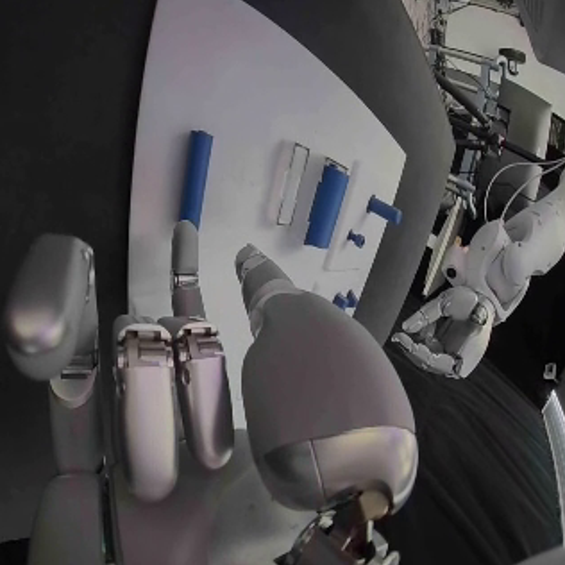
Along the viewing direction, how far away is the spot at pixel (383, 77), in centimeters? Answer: 24.8
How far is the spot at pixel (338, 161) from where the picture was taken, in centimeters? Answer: 24.0
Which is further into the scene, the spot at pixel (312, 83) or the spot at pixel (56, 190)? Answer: spot at pixel (312, 83)
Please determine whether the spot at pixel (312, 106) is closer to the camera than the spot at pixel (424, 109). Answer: Yep
